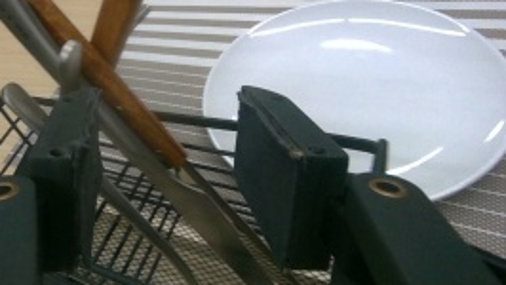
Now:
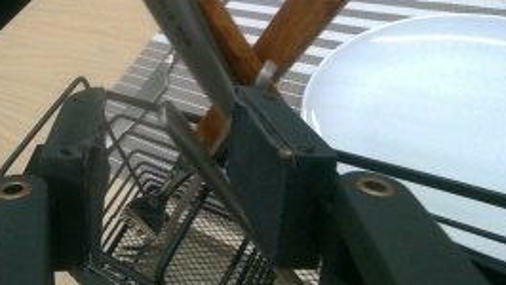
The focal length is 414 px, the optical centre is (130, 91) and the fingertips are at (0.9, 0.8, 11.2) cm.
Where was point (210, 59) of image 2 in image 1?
[45, 48]
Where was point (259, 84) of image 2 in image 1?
[60, 65]
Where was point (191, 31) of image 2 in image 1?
[26, 26]
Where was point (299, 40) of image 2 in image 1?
[117, 26]
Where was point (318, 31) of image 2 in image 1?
[131, 16]
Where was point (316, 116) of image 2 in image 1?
[214, 103]
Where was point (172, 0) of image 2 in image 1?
[7, 4]
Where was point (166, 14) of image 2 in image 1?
[6, 15]
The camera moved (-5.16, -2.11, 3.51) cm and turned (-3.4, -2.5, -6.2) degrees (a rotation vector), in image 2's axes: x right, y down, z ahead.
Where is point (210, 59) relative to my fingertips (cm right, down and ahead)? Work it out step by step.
Same point in image 1: (45, 48)
Lens distortion: small
Corrected for the turn = (45, 48) rotated by (3.4, 2.5, 6.2) degrees = (69, 15)
Shift in x = 69 - 210 = -141 px
Pixels from centre = 69 - 130 = -61 px
Depth = (focal length × move right - pixels from centre × move ahead) / shift = (414 × (-5.16) - (-61) × 3.51) / (-141) = (-2136.24 - (-214.11)) / (-141) = -1922.13 / (-141) = 13.6 cm
Right of the camera = (x - centre x) × depth / focal length = (210 - 130) × 13.6 / 414 = 2.6 cm
Down from the camera = (y - centre y) × depth / focal length = (59 - 91) × 13.6 / 414 = -1.1 cm
From the fingertips = (right, down, depth) - fingertips = (2.6, -1.1, 13.6) - (0.9, 0.8, 11.2) = (1.7, -1.9, 2.4) cm
Between the fingers? no
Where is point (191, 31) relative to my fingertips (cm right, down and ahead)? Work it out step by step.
Same point in image 1: (26, 26)
Lens distortion: small
Corrected for the turn = (26, 26) rotated by (3.4, 2.5, 6.2) degrees = (53, -9)
Shift in x = 53 - 191 = -138 px
Pixels from centre = 53 - 130 = -77 px
Depth = (focal length × move right - pixels from centre × move ahead) / shift = (414 × (-5.16) - (-77) × 3.51) / (-138) = (-2136.24 - (-270.27)) / (-138) = -1865.97 / (-138) = 13.5 cm
Right of the camera = (x - centre x) × depth / focal length = (191 - 130) × 13.5 / 414 = 2.0 cm
Down from the camera = (y - centre y) × depth / focal length = (31 - 91) × 13.5 / 414 = -2.0 cm
From the fingertips = (right, down, depth) - fingertips = (2.0, -2.0, 13.5) - (0.9, 0.8, 11.2) = (1.1, -2.8, 2.3) cm
Between the fingers? no
